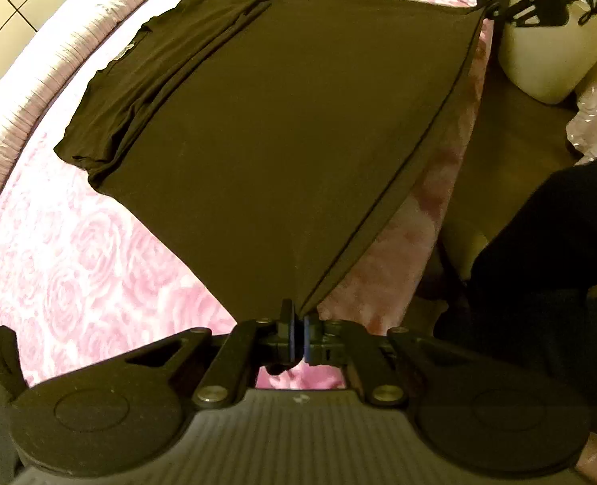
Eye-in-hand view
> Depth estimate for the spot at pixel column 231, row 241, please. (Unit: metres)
0.293 m
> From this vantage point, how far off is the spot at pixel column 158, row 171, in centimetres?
33.3 cm
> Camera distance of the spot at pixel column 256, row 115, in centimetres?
32.8 cm
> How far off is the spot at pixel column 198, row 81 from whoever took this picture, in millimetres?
366 mm
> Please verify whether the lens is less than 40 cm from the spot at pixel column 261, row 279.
yes
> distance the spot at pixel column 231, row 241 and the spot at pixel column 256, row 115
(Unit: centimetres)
15.3 cm
